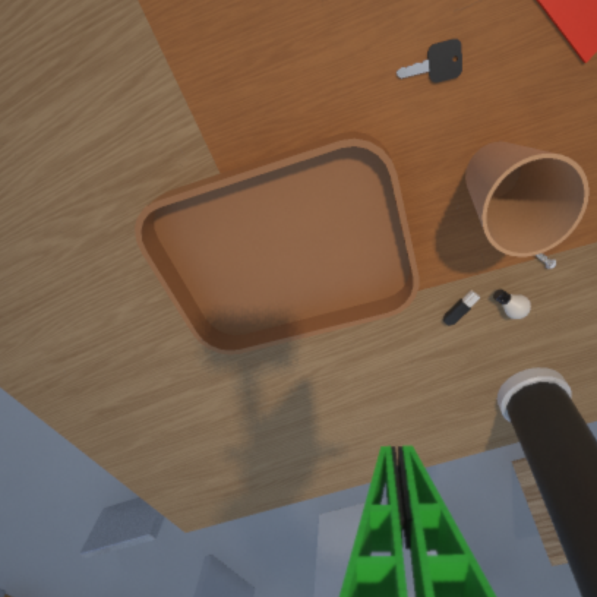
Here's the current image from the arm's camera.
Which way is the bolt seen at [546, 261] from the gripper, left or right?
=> right
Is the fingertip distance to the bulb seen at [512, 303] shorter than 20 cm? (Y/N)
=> N
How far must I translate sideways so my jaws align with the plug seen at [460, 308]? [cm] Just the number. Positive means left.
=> -10.7
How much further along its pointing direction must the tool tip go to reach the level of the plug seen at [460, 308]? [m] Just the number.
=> 0.317
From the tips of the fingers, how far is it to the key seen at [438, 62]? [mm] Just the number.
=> 341
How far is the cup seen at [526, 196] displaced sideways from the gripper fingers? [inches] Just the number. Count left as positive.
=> -5.6
